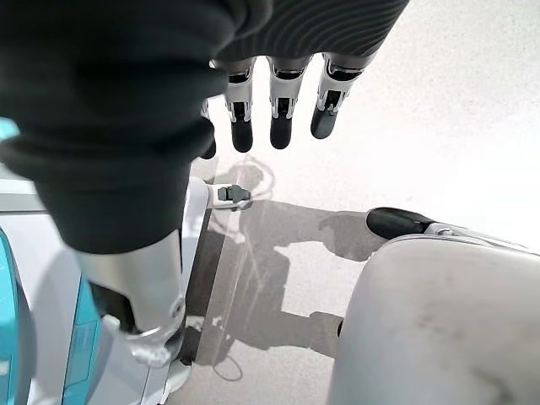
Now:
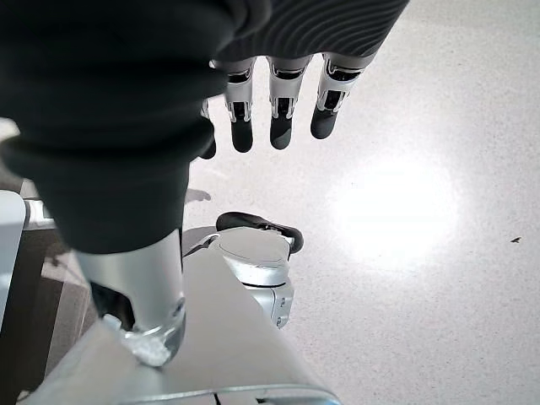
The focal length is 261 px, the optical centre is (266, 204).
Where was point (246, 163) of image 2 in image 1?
[403, 151]
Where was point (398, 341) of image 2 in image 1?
out of view
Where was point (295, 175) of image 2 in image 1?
[466, 167]
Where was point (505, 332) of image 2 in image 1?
out of view
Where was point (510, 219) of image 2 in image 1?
out of view
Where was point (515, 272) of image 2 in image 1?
out of view
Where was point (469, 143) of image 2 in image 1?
out of view
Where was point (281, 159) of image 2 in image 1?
[448, 148]
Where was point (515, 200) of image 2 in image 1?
out of view
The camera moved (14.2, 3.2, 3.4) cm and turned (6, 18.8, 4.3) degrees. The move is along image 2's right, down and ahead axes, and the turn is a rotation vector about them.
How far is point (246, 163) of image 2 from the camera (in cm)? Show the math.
Match in image 1: (403, 151)
Lens distortion: small
With the camera's turn undone = (403, 151) rotated by (-6, -18.8, -4.3) degrees = (303, 177)
Parallax in x = 303 - 246 = 57 px
Pixels from centre = 303 - 266 = 37 px
Depth = (focal length * move right - pixels from centre * move ahead) / parallax = (261 * 14.2 - 37 * 3.4) / 57 = (3706.2 - 125.8) / 57 = 3580.4 / 57 = 62.8 cm
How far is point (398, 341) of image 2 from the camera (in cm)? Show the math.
Match in image 1: out of view, so can't triangulate
Depth by eye: about 54.9 cm
